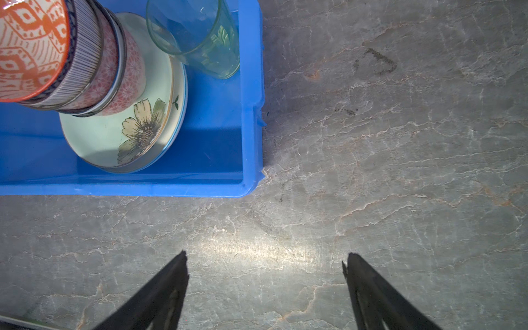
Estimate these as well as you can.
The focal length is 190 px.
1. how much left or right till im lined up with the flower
left: 17.0 centimeters
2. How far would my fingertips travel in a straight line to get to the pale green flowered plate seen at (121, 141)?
27.6 centimeters
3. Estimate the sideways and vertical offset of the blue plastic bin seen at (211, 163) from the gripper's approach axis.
left: 7.8 centimeters; down: 4.0 centimeters
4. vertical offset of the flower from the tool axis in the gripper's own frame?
up: 0.8 centimeters
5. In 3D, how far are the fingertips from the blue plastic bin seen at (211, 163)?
20.1 centimeters
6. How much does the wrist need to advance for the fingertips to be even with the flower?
18.8 centimeters
